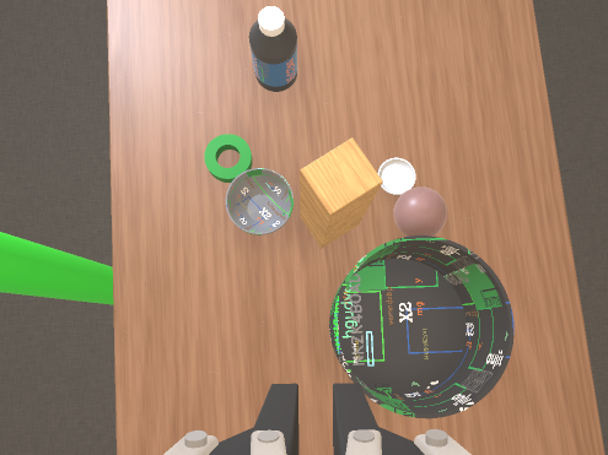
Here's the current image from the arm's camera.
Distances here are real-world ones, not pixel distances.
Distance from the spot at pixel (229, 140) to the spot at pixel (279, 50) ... 5.2 inches
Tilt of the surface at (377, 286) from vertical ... 90°
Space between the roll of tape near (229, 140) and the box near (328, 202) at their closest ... 3.6 inches
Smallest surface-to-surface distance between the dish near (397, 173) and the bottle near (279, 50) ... 6.6 inches
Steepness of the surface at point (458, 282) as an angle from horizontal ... 87°
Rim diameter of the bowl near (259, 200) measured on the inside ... 3.2 inches
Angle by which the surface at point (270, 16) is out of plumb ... 90°
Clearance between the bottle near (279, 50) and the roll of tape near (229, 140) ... 3.3 inches
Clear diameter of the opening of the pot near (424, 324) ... 7.0 inches
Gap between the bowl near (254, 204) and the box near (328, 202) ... 0.4 inches
